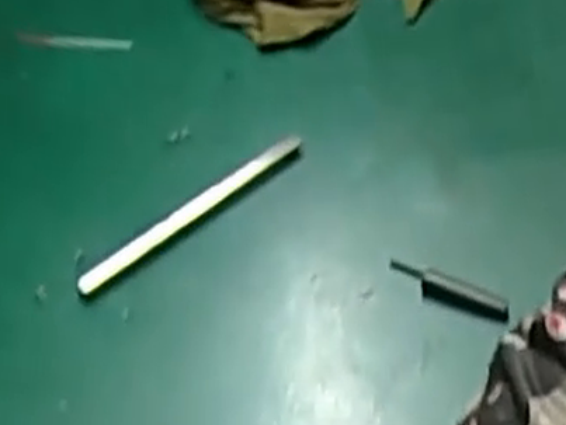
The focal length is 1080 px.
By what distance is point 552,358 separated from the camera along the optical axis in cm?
30.3

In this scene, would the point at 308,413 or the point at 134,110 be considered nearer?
the point at 308,413

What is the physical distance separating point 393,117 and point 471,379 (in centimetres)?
17.5

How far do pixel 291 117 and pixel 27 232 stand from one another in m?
0.15

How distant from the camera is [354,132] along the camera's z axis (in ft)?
1.90

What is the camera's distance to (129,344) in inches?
19.57

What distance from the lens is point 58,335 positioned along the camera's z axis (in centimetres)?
50.2

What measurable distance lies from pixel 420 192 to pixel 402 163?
2.0cm

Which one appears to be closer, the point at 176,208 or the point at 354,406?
the point at 354,406

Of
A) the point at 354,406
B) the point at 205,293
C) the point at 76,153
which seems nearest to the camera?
the point at 354,406

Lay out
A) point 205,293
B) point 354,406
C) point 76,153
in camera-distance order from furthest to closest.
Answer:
point 76,153
point 205,293
point 354,406

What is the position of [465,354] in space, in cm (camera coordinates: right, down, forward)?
(8.0, 6.2, 47.7)

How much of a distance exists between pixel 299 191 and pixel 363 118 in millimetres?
64

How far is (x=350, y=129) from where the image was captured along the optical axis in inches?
22.90

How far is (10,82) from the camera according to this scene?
0.63 m

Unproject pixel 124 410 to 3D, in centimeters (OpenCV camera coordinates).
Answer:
(-6.7, 8.3, 47.4)

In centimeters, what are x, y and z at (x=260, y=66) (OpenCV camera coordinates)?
(-1.3, -8.4, 62.1)

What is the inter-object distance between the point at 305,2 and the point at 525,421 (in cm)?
39.2

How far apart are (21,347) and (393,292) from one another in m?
0.17

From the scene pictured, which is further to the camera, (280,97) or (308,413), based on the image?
(280,97)

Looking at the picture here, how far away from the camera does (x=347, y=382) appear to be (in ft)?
1.55

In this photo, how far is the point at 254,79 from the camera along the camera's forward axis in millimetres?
610

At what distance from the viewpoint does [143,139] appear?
58.1 centimetres
